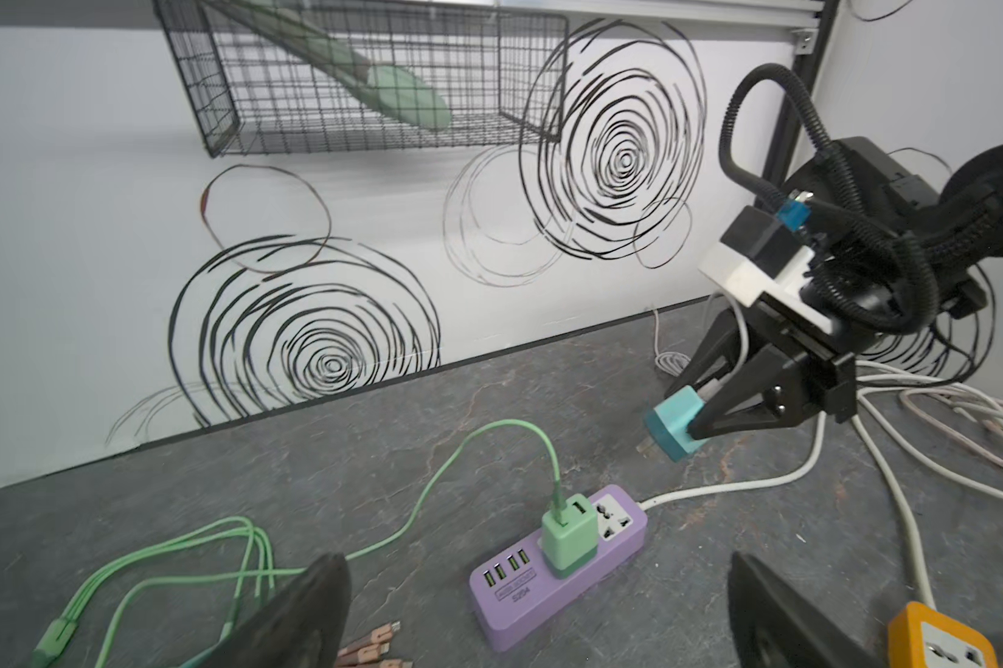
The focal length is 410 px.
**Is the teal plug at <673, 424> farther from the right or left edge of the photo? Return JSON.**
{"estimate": "left"}

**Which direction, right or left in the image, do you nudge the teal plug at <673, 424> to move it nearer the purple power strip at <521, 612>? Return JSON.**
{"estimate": "left"}

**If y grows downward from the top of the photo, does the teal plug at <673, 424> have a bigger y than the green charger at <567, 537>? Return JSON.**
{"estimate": "no"}

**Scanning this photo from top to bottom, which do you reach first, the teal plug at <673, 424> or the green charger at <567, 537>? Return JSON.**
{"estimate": "the teal plug"}

